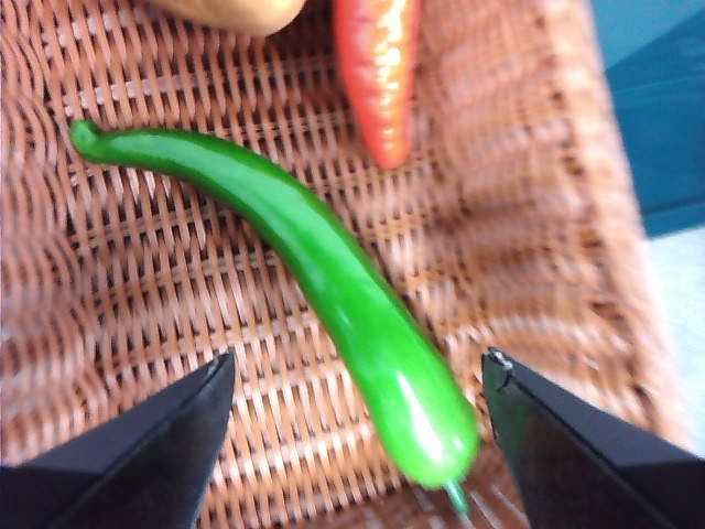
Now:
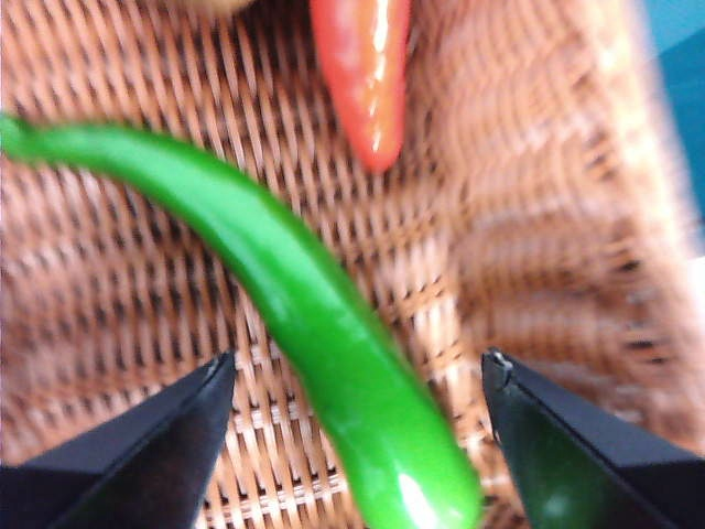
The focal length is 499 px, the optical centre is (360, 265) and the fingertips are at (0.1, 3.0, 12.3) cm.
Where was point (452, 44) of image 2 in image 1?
[451, 59]
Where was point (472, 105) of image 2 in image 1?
[468, 112]
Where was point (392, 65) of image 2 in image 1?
[403, 80]
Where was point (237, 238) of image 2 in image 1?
[282, 223]
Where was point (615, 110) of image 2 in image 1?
[582, 121]
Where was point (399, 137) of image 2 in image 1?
[408, 141]
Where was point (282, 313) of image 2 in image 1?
[320, 284]
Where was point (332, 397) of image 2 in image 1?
[361, 352]
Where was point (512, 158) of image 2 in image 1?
[501, 158]
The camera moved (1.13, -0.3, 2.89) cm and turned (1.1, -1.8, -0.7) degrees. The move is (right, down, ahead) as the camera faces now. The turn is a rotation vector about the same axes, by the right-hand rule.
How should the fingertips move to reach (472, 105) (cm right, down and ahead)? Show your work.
In image 1: (468, 112)
Lens distortion: small
Corrected for the turn = (468, 112) rotated by (-1.1, 1.8, 0.7) degrees = (486, 123)
Disparity in y = 123 - 105 = 18 px
Pixels from centre = 123 - 265 = -142 px
Depth = (focal length * move down - pixels from centre * move ahead) / disparity = (499 * (-0.3) - (-142) * 2.89) / 18 = (-149.7 - (-410.38)) / 18 = 260.68 / 18 = 14.5 cm
Right of the camera = (x - centre x) * depth / focal length = (472 - 360) * 14.5 / 499 = 3.3 cm
Down from the camera = (y - centre y) * depth / focal length = (105 - 265) * 14.5 / 499 = -4.6 cm
Offset = (right, down, depth) - fingertips = (3.3, -4.6, 14.5) - (0.1, 3.0, 12.3) = (3.2, -7.6, 2.2) cm
If I closed now, would that point be between the fingertips? no
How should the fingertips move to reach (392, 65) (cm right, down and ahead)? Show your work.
In image 1: (403, 80)
Lens distortion: small
Corrected for the turn = (403, 80) rotated by (-1.1, 1.8, 0.7) degrees = (421, 91)
Disparity in x = 421 - 392 = 29 px
Pixels from centre = 421 - 360 = 61 px
Depth = (focal length * move right - pixels from centre * move ahead) / disparity = (499 * 1.13 - 61 * 2.89) / 29 = (563.87 - 176.29) / 29 = 387.58 / 29 = 13.4 cm
Right of the camera = (x - centre x) * depth / focal length = (392 - 360) * 13.4 / 499 = 0.9 cm
Down from the camera = (y - centre y) * depth / focal length = (65 - 265) * 13.4 / 499 = -5.4 cm
Offset = (right, down, depth) - fingertips = (0.9, -5.4, 13.4) - (0.1, 3.0, 12.3) = (0.8, -8.4, 1.1) cm
If I closed now, would that point be between the fingertips? no
